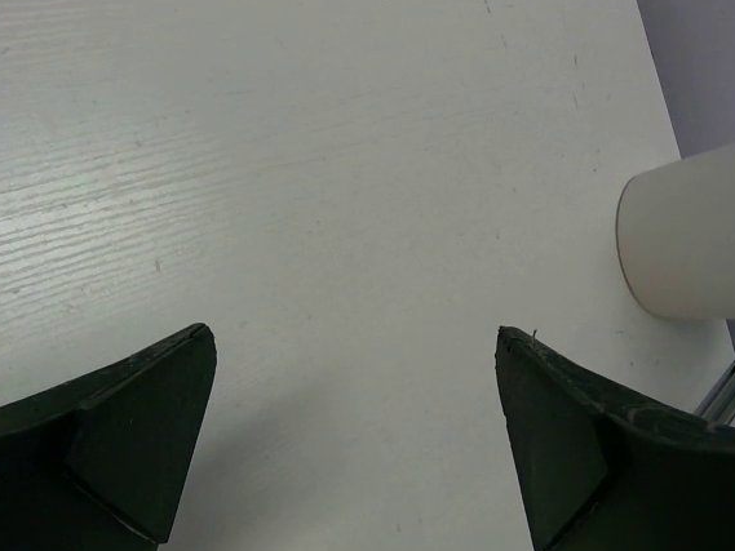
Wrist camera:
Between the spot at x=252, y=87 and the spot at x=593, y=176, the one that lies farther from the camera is the spot at x=593, y=176.
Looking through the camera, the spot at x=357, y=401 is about 318mm away.
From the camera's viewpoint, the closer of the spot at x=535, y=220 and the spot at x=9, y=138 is the spot at x=9, y=138.
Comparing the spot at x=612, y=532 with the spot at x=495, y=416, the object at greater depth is the spot at x=495, y=416.
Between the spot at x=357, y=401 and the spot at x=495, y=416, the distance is 128mm.
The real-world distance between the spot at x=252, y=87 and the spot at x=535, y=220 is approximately 260mm.
